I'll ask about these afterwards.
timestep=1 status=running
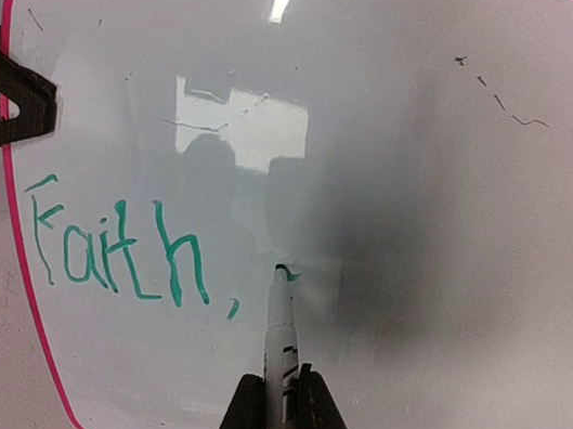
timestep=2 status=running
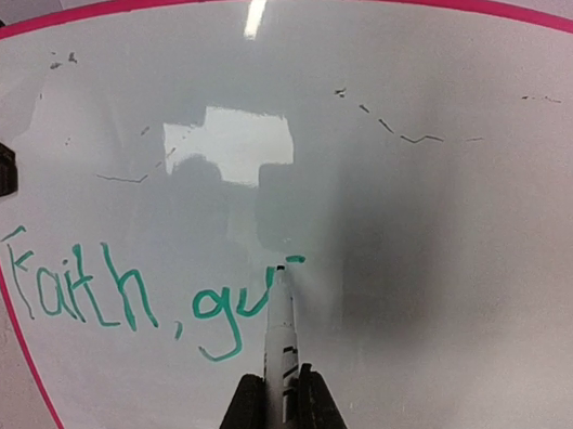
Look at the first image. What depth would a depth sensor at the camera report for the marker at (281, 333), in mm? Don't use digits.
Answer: one hundred seven millimetres
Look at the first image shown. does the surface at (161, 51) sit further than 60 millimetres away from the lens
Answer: yep
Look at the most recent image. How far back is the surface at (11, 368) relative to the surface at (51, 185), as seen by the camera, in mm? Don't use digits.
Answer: one hundred forty-four millimetres
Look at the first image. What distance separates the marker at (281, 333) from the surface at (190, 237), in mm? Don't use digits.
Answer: fifty-five millimetres
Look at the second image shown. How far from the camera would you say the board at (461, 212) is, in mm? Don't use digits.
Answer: one hundred thirty-five millimetres
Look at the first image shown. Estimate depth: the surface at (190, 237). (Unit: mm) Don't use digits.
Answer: one hundred forty millimetres
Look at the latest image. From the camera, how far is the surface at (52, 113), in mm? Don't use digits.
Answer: one hundred thirty-five millimetres
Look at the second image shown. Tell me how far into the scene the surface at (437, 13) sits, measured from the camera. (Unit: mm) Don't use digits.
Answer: one hundred twelve millimetres
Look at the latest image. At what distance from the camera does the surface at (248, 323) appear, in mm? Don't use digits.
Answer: one hundred sixty millimetres
